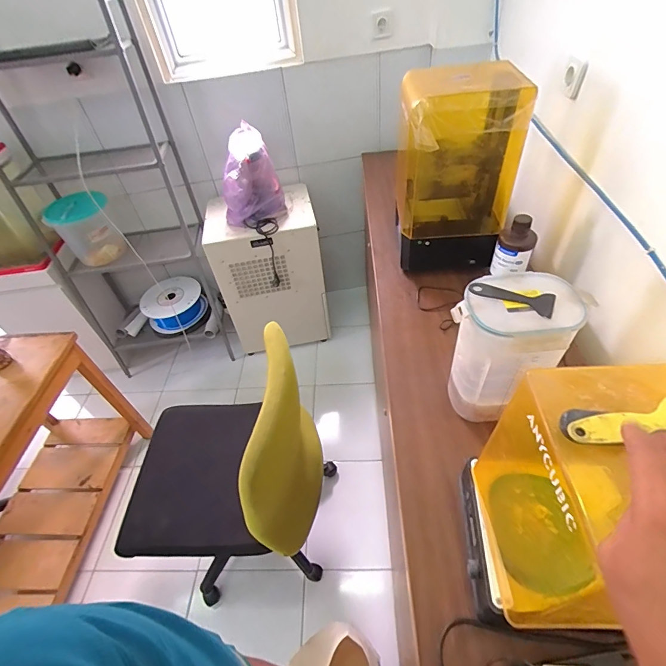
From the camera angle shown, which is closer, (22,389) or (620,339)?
(620,339)

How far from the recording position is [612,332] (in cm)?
86.2

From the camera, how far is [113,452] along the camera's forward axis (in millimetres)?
1621

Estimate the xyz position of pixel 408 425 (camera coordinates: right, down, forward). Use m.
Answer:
(0.150, 0.184, 0.745)

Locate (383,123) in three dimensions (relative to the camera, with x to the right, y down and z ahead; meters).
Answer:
(0.240, -1.000, 1.790)

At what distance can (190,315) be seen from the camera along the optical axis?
6.536ft

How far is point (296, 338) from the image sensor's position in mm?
2027

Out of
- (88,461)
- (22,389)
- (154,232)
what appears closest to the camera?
(22,389)

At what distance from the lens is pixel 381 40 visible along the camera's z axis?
5.293 feet

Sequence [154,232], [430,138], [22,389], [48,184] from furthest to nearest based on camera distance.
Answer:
[154,232]
[48,184]
[22,389]
[430,138]

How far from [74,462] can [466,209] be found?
183.7 cm

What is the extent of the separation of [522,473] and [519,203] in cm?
96.7

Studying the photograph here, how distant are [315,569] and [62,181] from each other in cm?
175.2

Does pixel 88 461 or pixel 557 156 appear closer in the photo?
pixel 557 156

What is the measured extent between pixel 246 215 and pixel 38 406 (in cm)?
100.1

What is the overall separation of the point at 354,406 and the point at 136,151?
5.130 ft

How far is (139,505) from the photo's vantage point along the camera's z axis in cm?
120.2

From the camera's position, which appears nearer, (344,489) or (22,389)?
(22,389)

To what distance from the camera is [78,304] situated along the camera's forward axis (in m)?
1.83

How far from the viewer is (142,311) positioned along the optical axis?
1.88 meters

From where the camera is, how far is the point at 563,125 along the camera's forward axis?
1.01m

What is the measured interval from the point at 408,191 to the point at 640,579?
920 mm

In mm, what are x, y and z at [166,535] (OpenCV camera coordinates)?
(-471, 571, 1060)
